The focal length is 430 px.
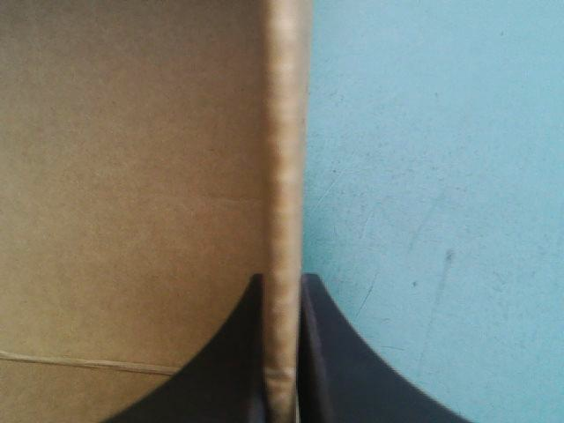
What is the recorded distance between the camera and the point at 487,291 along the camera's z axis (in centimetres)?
36.1

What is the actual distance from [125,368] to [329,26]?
352 mm

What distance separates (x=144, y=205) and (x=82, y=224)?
0.083 ft

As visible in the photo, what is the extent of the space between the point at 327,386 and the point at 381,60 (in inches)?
15.05

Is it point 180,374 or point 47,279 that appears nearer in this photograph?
point 180,374

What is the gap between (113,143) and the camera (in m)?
0.156

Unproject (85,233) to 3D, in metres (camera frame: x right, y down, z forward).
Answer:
(-0.074, 0.016, 0.165)

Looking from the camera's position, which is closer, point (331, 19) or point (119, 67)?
point (119, 67)

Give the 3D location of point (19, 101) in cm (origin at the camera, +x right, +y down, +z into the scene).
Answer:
(-9.2, -3.1, 15.5)

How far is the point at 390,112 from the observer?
398mm

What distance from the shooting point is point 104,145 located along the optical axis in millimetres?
157

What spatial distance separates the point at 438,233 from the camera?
0.373m

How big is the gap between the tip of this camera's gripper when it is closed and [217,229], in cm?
4.9

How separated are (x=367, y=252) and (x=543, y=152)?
17.7 cm

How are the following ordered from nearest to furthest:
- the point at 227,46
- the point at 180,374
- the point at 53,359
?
the point at 180,374
the point at 227,46
the point at 53,359

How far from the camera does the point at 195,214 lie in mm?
160

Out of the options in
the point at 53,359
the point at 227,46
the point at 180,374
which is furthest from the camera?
the point at 53,359

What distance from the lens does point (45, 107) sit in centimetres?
15.5

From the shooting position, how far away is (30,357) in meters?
0.183

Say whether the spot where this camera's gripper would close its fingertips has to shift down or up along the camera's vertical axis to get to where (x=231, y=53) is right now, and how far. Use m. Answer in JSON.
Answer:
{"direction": "up", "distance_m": 0.078}

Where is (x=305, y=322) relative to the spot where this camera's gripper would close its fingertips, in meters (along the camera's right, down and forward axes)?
(0.004, -0.004, -0.030)

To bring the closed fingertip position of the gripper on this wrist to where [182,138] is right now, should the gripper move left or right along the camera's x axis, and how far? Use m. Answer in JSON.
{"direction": "left", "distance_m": 0.036}

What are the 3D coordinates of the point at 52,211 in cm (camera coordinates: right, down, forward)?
(-8.5, 0.8, 16.4)

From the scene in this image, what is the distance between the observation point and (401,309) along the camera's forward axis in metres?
0.362

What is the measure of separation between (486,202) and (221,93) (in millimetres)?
304

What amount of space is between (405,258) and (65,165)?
0.945 feet
